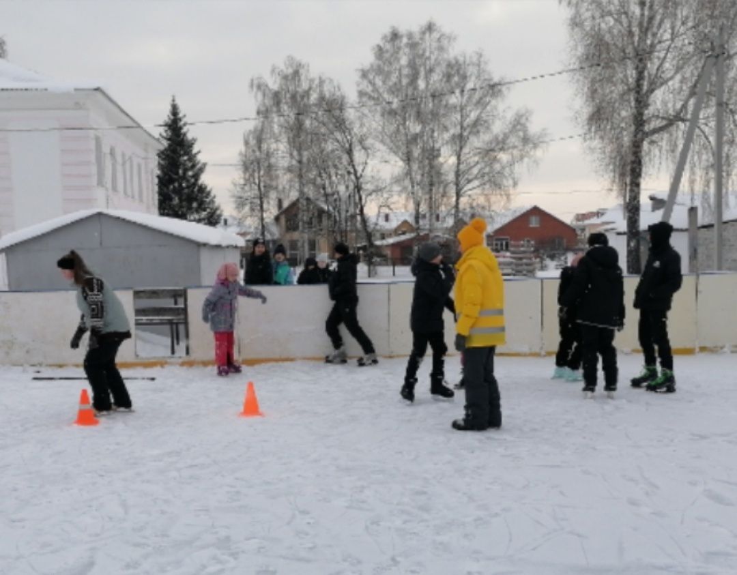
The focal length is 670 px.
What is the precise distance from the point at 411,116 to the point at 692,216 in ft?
49.4

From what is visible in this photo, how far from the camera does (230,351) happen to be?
883 cm

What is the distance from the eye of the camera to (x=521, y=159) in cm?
2934

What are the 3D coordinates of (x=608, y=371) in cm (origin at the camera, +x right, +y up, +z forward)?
(237, -83, 662)

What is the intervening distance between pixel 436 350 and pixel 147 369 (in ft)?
15.0

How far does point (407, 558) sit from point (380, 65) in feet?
95.9

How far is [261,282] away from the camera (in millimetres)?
10531

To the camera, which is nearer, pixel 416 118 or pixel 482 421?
pixel 482 421

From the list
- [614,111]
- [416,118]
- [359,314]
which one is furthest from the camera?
[416,118]

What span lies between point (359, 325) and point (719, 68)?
1171 cm

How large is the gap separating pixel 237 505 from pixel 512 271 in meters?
28.9

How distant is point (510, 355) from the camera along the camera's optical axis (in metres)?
9.71

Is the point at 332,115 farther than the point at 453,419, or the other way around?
the point at 332,115

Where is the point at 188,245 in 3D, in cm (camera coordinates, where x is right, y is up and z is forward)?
(-328, 76, 1216)

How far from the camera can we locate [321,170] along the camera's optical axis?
3438 centimetres

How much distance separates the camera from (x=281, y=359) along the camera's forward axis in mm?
9633

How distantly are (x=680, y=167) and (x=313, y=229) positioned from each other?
26921 mm

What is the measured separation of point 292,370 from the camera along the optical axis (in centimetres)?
905

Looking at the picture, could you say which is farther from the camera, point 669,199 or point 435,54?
point 435,54

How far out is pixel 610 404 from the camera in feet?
20.9

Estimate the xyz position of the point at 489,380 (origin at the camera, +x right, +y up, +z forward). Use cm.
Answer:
(101, -78, 557)

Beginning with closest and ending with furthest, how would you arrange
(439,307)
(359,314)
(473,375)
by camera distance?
(473,375) < (439,307) < (359,314)

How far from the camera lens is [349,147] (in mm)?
33594
